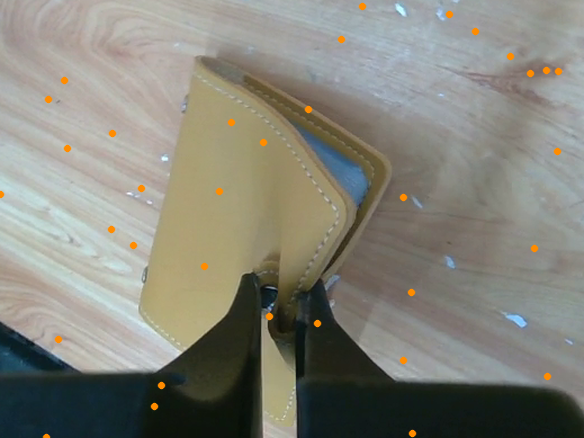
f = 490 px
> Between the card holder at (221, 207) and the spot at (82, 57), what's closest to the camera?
The card holder at (221, 207).
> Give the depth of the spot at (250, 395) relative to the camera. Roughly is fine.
About 6cm.
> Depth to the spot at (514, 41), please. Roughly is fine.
About 12cm.
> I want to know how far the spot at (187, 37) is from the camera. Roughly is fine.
About 16cm.
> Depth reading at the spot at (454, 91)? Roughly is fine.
About 13cm.
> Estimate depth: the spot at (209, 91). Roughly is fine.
About 14cm.
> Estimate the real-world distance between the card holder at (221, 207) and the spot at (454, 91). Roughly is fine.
About 8cm.
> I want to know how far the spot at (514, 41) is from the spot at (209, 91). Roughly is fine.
About 8cm.
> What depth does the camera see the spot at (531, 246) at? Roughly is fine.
About 13cm.
